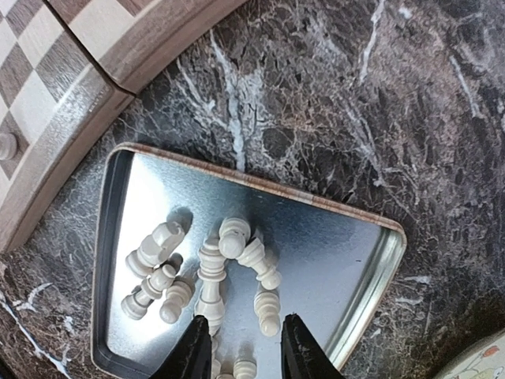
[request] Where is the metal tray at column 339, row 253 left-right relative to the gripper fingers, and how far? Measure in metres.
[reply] 0.053 metres to the right
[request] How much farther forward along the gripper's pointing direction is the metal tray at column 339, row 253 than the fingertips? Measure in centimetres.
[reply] 5.3 centimetres
